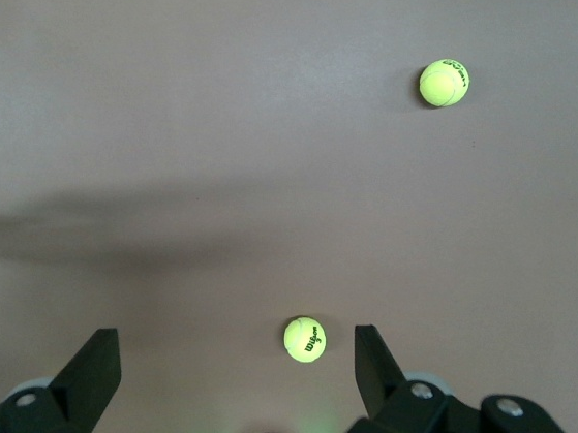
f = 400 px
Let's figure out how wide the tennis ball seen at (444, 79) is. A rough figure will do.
7 centimetres

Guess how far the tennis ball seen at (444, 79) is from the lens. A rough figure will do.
57 centimetres

